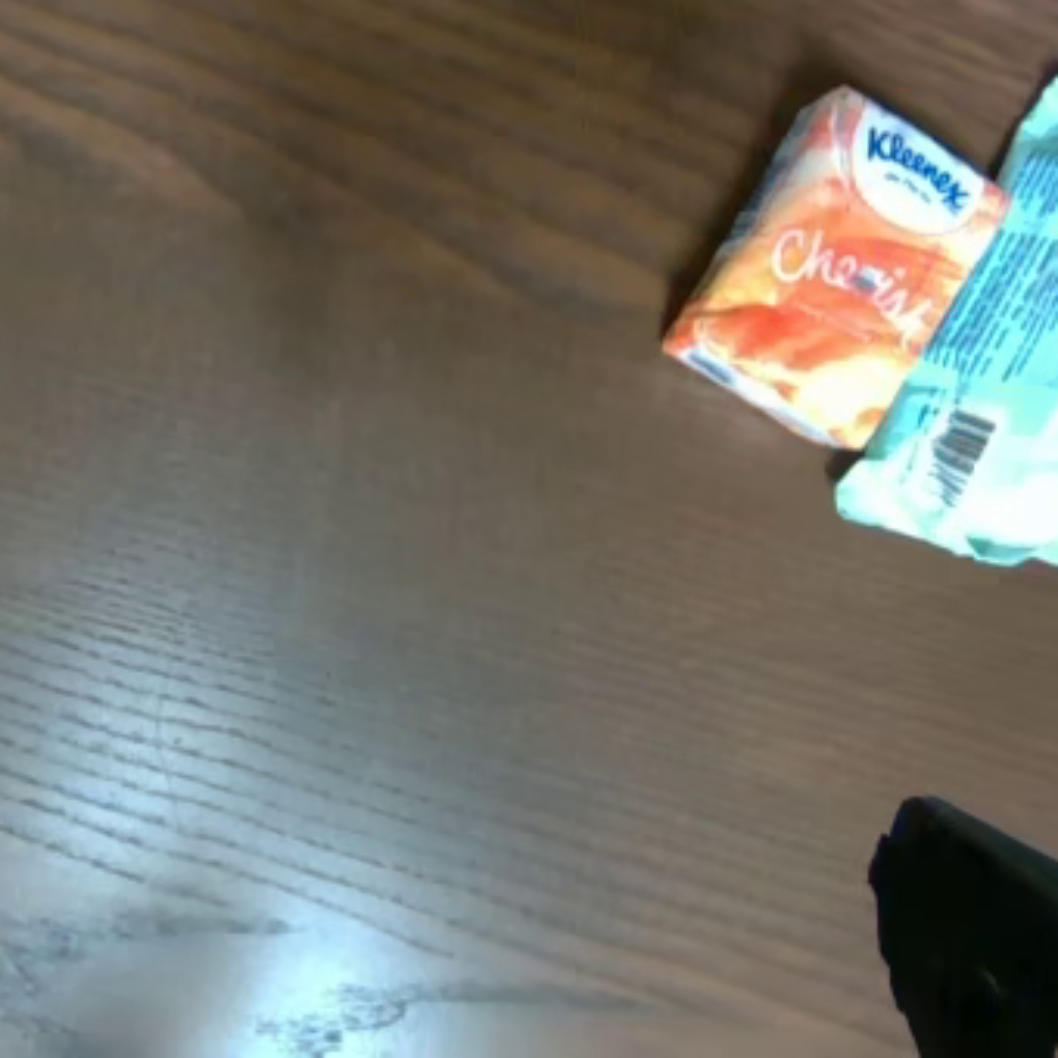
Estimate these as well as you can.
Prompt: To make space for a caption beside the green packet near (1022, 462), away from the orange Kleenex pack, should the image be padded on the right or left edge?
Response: right

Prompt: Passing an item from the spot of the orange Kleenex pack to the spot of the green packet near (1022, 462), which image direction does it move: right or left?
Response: right

